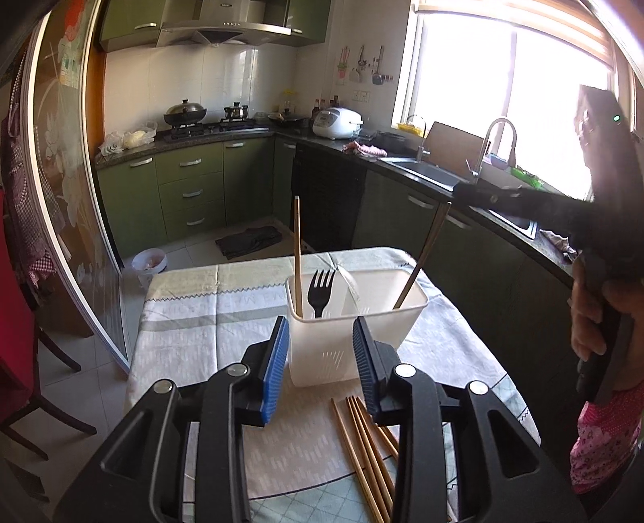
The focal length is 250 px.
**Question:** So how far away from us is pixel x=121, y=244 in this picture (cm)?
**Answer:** 128.2 centimeters

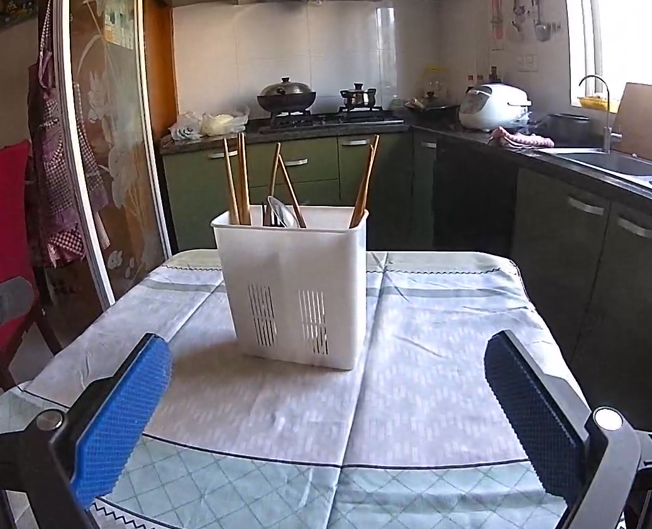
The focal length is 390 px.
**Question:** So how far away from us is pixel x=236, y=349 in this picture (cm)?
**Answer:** 43.2 centimeters

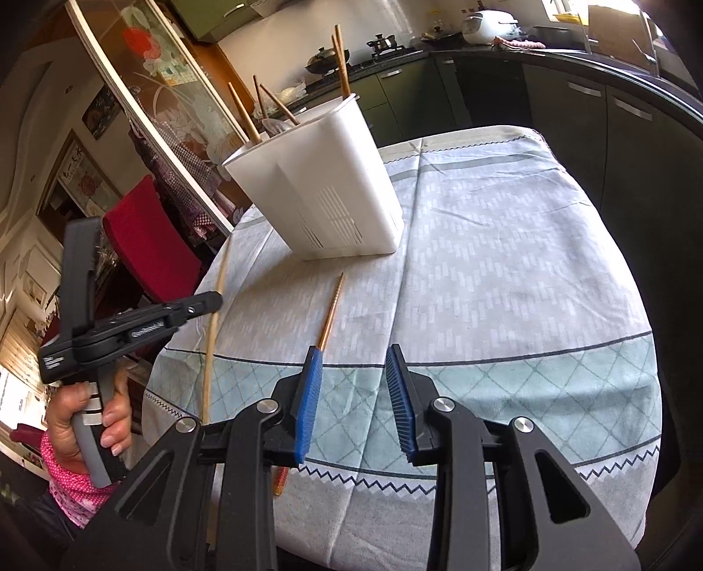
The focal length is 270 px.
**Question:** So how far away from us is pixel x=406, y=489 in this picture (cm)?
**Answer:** 13.9 centimeters

